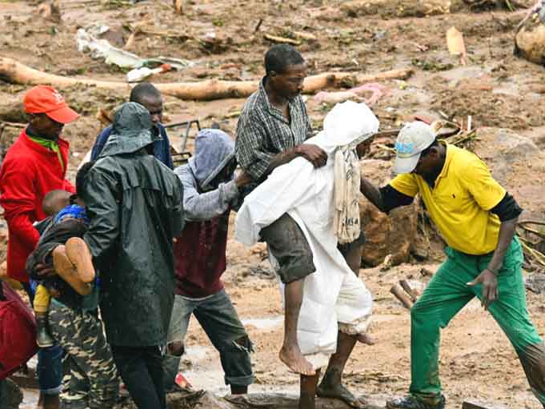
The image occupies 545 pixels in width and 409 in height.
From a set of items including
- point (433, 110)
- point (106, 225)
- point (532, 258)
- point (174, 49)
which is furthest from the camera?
point (174, 49)

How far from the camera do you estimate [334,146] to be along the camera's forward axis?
30.9 feet

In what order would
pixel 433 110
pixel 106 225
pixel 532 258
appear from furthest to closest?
pixel 433 110 > pixel 532 258 > pixel 106 225

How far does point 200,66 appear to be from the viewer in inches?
1181

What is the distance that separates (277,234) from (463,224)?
103cm

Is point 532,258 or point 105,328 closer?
point 105,328

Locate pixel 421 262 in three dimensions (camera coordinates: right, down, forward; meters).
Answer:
(1.27, 0.49, 17.05)

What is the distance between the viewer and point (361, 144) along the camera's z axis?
988 cm

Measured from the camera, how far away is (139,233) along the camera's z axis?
8.75m

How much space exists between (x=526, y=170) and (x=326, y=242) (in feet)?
28.4

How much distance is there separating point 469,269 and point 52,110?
7.59 ft

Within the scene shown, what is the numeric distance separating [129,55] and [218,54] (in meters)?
1.68

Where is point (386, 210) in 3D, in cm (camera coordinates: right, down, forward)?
(59, 3, 1046)

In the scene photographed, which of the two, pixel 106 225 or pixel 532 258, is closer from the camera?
pixel 106 225

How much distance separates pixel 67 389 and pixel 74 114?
182 cm

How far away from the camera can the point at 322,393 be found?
418 inches

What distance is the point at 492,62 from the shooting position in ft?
90.2

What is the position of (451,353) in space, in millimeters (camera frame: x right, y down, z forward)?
(1146, 952, 12800)

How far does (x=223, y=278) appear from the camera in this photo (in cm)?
1661

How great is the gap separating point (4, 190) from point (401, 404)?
7.82 ft

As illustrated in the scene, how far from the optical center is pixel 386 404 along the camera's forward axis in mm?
10580

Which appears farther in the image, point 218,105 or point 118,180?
point 218,105

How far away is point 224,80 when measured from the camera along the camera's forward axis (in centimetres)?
2785
